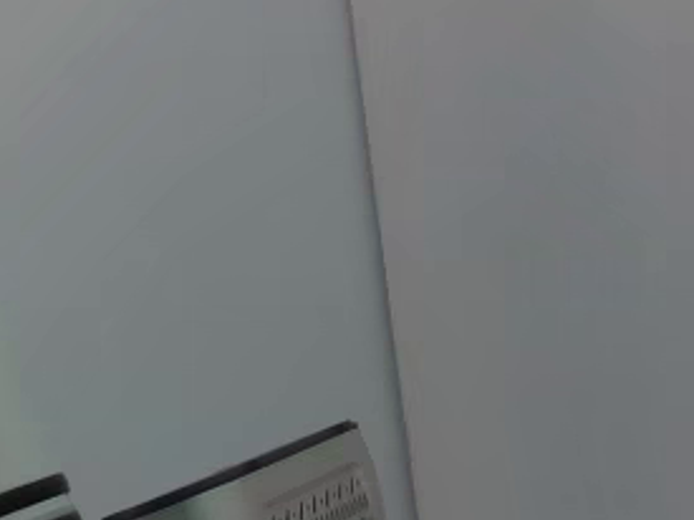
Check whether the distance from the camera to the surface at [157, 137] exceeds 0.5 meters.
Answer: Yes.
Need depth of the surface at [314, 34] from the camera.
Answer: 1.108 meters.
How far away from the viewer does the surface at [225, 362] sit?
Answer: 1.023 meters.
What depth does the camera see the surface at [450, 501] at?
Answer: 1.017 meters.
